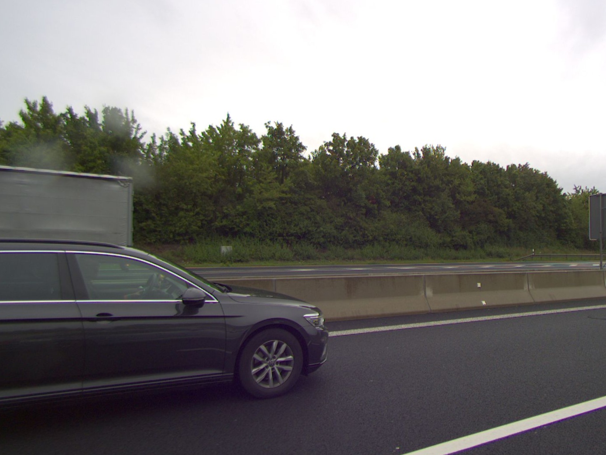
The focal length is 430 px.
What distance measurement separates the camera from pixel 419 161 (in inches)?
1958

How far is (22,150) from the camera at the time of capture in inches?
1114

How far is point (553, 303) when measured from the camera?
10.2 m

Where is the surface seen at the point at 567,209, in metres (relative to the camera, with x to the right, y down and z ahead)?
(39.40, -2.64, 60.56)

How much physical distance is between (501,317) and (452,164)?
1783 inches

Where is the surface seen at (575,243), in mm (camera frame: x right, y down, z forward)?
(42429, 2337, 62884)

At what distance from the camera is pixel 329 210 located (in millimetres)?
40433

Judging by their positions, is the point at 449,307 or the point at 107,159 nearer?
the point at 449,307

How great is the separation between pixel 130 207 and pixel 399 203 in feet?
110

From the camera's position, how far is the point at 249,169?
42.4m

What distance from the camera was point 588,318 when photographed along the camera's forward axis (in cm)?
793

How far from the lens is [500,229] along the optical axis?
173 ft

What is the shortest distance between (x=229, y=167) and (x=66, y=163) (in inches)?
459

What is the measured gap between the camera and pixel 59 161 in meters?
31.8

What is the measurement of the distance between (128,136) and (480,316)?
3205cm

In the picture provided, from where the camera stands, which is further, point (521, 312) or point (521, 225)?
point (521, 225)

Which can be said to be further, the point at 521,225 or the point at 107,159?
the point at 521,225

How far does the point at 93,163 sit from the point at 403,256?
89.0ft

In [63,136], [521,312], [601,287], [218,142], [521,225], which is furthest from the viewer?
[521,225]

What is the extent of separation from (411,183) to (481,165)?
44.6ft

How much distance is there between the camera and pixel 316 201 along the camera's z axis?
39.5 meters

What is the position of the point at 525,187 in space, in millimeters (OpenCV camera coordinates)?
(31699, -5594, 58492)

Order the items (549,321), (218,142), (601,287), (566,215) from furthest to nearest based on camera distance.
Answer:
1. (566,215)
2. (218,142)
3. (601,287)
4. (549,321)
